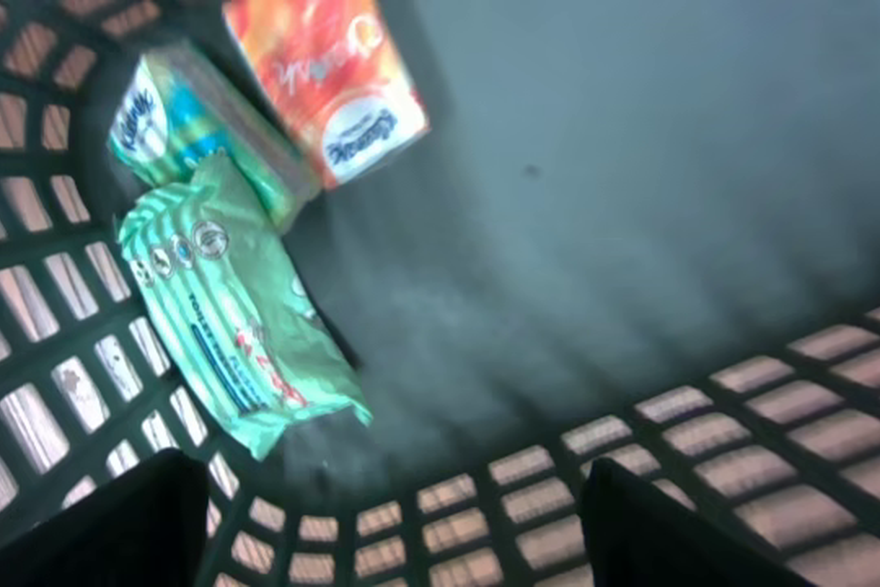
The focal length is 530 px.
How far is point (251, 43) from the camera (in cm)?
19.6
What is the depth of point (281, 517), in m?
0.247
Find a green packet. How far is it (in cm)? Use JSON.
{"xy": [233, 310], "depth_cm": 19.8}
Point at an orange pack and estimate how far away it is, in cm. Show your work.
Location: (331, 82)
Edges: (269, 102), (389, 34)
Size in pixels = √((389 − 269)² + (102 − 34)²) = 138 px
True size ≈ 5.2 cm
Depth = focal length × true size / size in pixels = 530 × 5.2 / 138 = 20.0 cm
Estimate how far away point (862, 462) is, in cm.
17.6
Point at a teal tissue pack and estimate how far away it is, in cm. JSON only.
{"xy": [168, 121], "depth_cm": 19.4}
